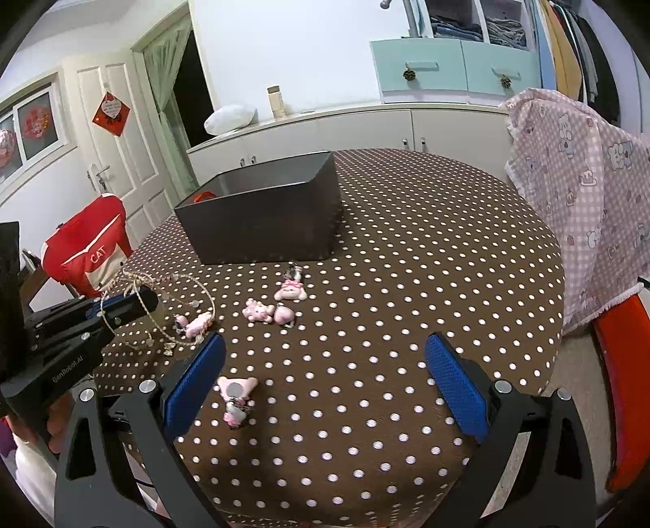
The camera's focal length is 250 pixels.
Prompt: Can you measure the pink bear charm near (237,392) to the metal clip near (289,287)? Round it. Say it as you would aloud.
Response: Eight centimetres

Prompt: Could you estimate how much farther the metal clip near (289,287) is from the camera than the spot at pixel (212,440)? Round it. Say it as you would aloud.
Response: Eight centimetres

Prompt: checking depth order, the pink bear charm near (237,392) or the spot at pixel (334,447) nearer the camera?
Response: The spot at pixel (334,447)

